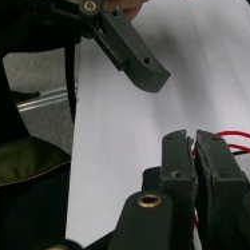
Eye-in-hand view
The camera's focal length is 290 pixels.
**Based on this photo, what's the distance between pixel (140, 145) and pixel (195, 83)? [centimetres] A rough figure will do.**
7

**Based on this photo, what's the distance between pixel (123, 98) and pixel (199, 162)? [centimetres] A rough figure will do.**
15

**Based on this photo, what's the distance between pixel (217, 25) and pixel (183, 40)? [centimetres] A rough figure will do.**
3

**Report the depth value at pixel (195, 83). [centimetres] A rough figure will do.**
22

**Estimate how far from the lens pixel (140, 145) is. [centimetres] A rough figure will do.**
20

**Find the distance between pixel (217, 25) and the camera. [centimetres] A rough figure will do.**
26

